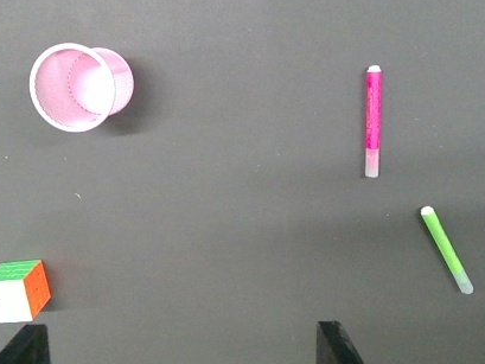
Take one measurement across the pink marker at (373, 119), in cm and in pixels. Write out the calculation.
Physical size ≈ 13.4 cm
Edges: (372, 177), (374, 65)
Size in pixels = √((374 - 372)² + (177 - 65)²) = 112 px
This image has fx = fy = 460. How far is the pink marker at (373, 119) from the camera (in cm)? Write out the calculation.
Depth = focal length × physical size / size in pixels = 460 × 13.4 / 112 = 55.0 cm
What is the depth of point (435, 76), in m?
0.533
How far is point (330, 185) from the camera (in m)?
0.580
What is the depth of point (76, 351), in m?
0.679
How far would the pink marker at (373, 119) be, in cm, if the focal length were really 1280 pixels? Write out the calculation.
Depth = focal length × physical size / size in pixels = 1280 × 13.4 / 112 = 153.1 cm
